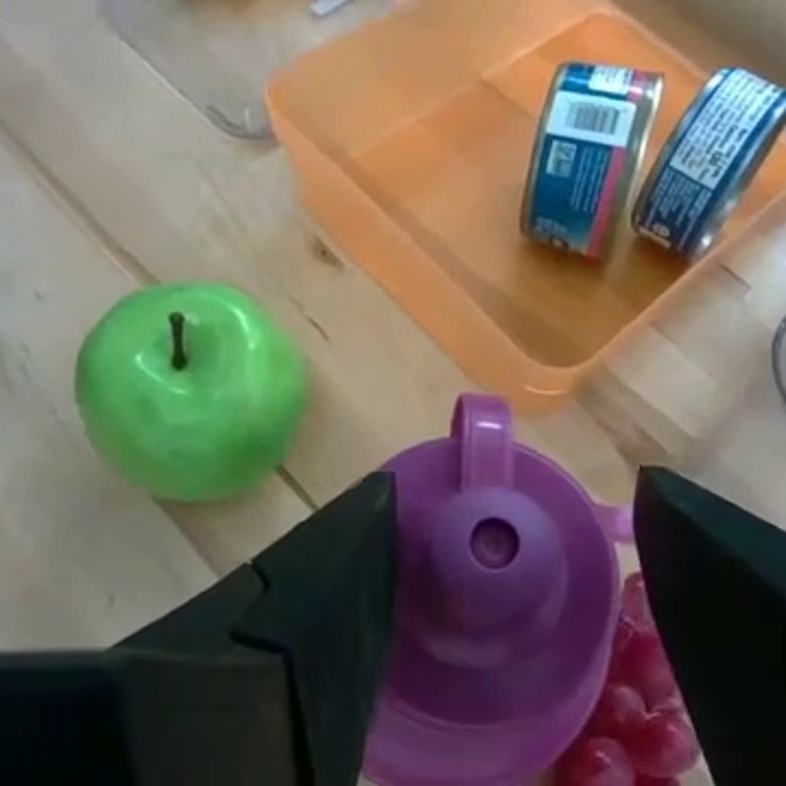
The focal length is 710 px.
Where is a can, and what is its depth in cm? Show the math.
Position in the image: (605, 97)
Edge pixels: (558, 248), (612, 66)
Apparent span = sqrt((612 - 558)^2 + (248 - 66)^2) = 190 px
Actual span ≈ 7.8 cm
Distance = focal length * actual span / apparent span = 710 * 7.8 / 190 = 29.1 cm
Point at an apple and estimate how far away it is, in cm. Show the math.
Position in the image: (188, 370)
Edge pixels: (110, 311), (269, 470)
Apparent span = sqrt((269 - 110)^2 + (470 - 311)^2) = 225 px
Actual span ≈ 7.8 cm
Distance = focal length * actual span / apparent span = 710 * 7.8 / 225 = 24.6 cm
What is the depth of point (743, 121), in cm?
28.7
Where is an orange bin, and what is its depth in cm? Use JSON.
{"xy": [407, 105], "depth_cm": 37.1}
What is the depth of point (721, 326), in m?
0.345
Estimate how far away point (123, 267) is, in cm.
33.2
